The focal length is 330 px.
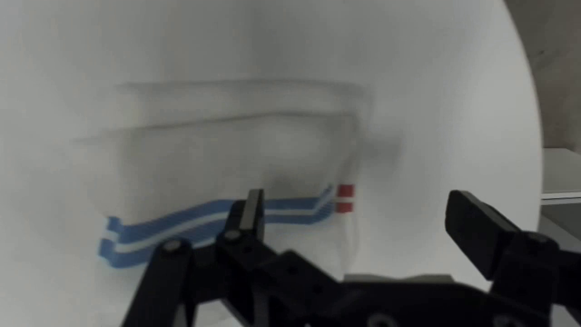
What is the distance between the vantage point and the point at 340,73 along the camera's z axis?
0.678 feet

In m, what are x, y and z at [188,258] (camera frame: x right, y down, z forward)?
(-0.032, 0.028, 0.102)

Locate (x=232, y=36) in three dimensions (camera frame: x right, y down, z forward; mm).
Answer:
(-33, -71, 183)

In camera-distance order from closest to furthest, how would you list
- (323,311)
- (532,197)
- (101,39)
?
(323,311), (101,39), (532,197)

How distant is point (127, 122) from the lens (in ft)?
0.622

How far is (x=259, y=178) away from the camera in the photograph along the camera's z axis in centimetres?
21.6

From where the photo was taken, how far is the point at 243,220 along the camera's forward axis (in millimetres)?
130

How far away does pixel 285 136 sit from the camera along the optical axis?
8.28 inches

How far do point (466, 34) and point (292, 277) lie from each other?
8.10 inches

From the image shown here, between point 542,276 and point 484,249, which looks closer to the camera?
point 542,276

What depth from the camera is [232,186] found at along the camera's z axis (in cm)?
21.4

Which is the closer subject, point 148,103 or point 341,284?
point 341,284

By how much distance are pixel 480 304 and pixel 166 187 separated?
0.177 metres

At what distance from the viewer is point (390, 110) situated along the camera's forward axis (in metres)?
0.227

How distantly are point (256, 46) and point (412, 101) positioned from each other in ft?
0.369

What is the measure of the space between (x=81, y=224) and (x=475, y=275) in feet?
1.095

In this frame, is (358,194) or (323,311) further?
(358,194)

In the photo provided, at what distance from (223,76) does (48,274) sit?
179 mm

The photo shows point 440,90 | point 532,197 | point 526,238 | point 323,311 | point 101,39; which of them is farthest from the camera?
point 532,197

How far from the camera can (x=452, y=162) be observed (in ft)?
0.844

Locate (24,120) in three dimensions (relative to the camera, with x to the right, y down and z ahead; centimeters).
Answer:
(-14.3, -2.4, 17.8)

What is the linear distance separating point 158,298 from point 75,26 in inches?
5.84

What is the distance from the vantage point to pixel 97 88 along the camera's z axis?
7.06 inches
